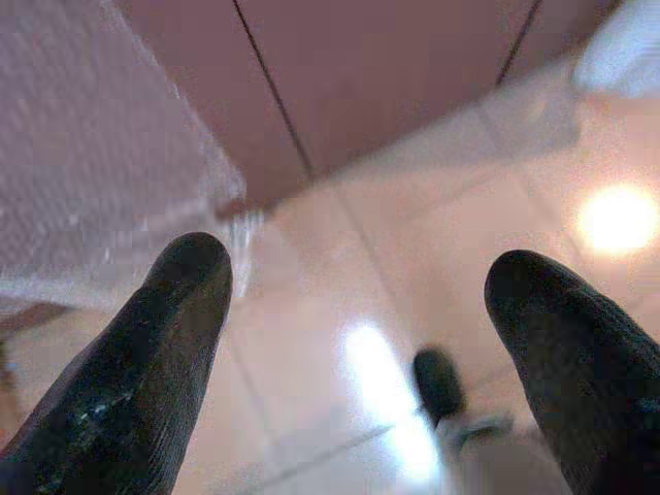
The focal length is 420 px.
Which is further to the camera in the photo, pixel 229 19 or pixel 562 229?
pixel 562 229

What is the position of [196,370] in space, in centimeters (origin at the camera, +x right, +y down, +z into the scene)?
(-2.7, 2.3, 8.0)

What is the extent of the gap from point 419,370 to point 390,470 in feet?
0.51

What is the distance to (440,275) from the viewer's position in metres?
0.67

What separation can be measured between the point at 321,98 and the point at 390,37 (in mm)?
97

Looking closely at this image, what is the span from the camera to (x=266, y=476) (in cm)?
64.9

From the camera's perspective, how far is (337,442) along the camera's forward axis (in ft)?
2.08

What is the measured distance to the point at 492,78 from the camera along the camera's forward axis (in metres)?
0.66

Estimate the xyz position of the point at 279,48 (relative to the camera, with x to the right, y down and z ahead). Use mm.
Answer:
(-48, -179, 368)

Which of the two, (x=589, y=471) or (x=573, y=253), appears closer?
(x=589, y=471)

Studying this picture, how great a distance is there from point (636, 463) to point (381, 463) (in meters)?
0.64

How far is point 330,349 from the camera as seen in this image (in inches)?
26.28

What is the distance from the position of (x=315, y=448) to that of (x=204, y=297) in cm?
63.5

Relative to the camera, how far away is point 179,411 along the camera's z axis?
7.3 centimetres

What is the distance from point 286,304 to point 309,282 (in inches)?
2.16

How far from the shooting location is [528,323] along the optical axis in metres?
0.09

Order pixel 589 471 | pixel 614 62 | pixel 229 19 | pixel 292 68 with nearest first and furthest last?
pixel 589 471 → pixel 229 19 → pixel 292 68 → pixel 614 62

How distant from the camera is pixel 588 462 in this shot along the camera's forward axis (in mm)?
69

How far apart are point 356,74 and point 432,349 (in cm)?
41.4

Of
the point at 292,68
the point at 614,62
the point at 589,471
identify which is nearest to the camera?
the point at 589,471

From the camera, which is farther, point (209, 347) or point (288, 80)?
point (288, 80)

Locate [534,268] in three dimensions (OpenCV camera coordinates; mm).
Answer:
(44, 4, 91)

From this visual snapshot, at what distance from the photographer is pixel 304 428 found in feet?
2.13
